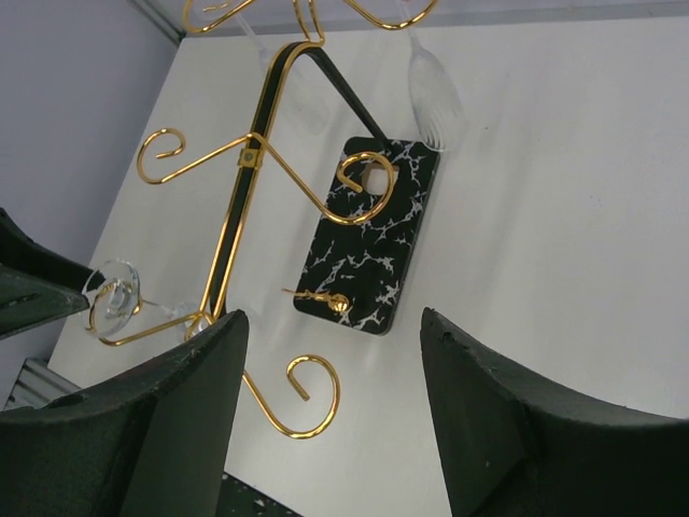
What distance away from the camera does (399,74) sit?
2.062 ft

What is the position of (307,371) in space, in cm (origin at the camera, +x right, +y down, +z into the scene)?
(-4.9, 14.5, 56.1)

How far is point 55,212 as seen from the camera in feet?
2.558

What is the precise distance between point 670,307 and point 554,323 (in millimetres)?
108

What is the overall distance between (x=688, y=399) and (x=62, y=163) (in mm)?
980

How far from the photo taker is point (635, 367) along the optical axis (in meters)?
0.421

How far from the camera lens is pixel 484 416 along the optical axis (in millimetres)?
85

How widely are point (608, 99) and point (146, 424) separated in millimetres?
597

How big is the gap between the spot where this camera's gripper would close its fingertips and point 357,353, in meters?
0.403

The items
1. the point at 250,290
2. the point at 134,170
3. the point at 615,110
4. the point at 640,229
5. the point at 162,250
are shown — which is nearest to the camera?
the point at 640,229

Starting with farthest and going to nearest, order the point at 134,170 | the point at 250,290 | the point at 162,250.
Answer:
the point at 134,170 → the point at 162,250 → the point at 250,290

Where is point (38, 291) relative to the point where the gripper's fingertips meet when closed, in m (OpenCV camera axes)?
(-0.240, 0.003, 0.183)

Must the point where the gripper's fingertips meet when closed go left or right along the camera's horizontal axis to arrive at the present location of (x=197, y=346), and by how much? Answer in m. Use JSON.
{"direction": "left", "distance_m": 0.033}

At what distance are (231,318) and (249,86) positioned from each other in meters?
0.715

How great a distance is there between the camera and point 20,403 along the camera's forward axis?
2.505ft

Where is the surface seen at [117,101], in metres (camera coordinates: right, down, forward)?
(-0.453, -0.321, 0.836)

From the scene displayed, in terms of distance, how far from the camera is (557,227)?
0.485 m

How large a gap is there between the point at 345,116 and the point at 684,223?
45.1cm

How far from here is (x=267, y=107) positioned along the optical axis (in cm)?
33.6

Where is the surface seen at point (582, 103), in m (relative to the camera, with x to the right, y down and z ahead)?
(0.292, -0.194, 0.511)

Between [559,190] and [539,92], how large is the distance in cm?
13.9

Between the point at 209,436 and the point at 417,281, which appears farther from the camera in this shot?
the point at 417,281

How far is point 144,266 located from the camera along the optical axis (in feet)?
2.411

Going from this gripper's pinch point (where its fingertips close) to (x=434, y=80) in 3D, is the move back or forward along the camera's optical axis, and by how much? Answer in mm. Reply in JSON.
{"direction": "forward", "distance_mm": 255}

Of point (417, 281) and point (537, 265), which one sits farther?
point (417, 281)

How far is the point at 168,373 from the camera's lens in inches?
3.47

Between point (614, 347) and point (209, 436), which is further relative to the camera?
point (614, 347)
